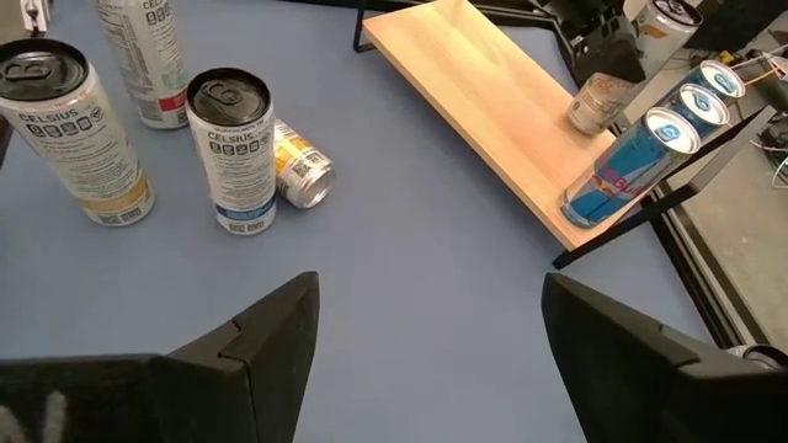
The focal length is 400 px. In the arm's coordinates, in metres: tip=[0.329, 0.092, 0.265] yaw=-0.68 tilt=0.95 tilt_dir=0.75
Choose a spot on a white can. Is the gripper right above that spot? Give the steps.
White can: at (138, 22)
Spot straight below the gripper: (350, 417)
Error right in the picture ≈ -0.201 m
Error up in the picture ≈ 0.260 m
Picture right, in the arm's axes = (cos(yaw), sin(yaw)) = (cos(-0.68), sin(-0.68)) = (0.778, -0.629)
Picture up, in the arm's axes = (-sin(yaw), cos(yaw)) = (0.629, 0.778)
Move = error right * picture right + error up * picture up = -0.201 * (0.778, -0.629) + 0.260 * (0.629, 0.778) = (0.007, 0.329) m
New position = tip + move = (0.329, 0.092) + (0.007, 0.329) = (0.336, 0.421) m
Distance to move = sqrt(0.007^2 + 0.329^2) = 0.329 m
Lined up (within 0.02 m)? 0.329 >= 0.02, so no
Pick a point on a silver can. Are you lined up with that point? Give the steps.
Silver can: at (304, 166)
Spot straight below the gripper: (350, 417)
Error right in the picture ≈ -0.062 m
Error up in the picture ≈ 0.203 m
Picture right, in the arm's axes = (cos(yaw), sin(yaw)) = (cos(-0.68), sin(-0.68)) = (0.778, -0.629)
Picture up, in the arm's axes = (-sin(yaw), cos(yaw)) = (0.629, 0.778)
Move = error right * picture right + error up * picture up = -0.062 * (0.778, -0.629) + 0.203 * (0.629, 0.778) = (0.079, 0.197) m
New position = tip + move = (0.329, 0.092) + (0.079, 0.197) = (0.408, 0.289) m
Distance to move = sqrt(0.079^2 + 0.197^2) = 0.212 m
Lined up (within 0.02 m)? 0.212 >= 0.02, so no
